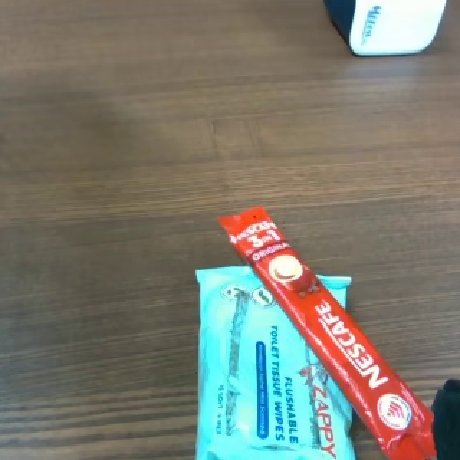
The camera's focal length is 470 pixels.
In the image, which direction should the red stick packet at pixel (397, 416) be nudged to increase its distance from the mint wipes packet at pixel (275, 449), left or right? right
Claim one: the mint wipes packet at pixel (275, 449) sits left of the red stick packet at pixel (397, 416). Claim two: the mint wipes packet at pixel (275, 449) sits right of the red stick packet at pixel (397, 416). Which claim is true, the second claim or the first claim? the first claim
